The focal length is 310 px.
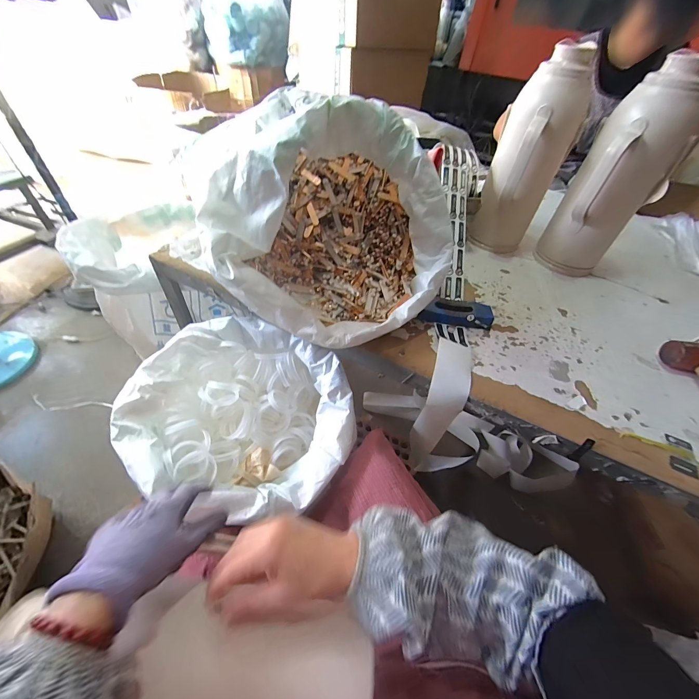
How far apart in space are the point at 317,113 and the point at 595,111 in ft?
4.424

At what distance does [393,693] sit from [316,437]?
1.026 feet

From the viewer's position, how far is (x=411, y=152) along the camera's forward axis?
456 mm

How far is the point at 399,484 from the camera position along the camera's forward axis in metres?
0.488

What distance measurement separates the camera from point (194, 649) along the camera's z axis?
25.2cm

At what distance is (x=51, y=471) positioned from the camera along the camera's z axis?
1046mm

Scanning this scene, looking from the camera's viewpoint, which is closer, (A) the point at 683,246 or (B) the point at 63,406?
(A) the point at 683,246

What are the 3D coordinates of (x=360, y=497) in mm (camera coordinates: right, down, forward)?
(17, 233, 480)

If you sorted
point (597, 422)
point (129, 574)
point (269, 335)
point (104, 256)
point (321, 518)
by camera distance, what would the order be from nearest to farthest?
point (129, 574) < point (597, 422) < point (321, 518) < point (269, 335) < point (104, 256)

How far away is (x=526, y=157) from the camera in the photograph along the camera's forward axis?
0.579 meters

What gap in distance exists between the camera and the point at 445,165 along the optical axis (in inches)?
25.37

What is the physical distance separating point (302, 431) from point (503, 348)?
38.6cm

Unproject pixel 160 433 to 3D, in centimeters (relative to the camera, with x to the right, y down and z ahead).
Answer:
(-31.5, 14.1, 51.1)

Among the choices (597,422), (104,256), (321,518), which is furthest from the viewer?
(104,256)

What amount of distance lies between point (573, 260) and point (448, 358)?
17.89 inches

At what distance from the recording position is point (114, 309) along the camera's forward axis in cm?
78.3

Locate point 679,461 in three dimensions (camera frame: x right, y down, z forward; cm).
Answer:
(44.7, 15.2, 41.3)

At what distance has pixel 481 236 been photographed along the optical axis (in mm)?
774

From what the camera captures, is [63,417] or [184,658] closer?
[184,658]

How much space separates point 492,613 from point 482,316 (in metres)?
0.428

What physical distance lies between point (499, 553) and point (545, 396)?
271mm

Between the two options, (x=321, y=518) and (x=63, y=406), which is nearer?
(x=321, y=518)

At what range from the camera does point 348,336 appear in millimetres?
459
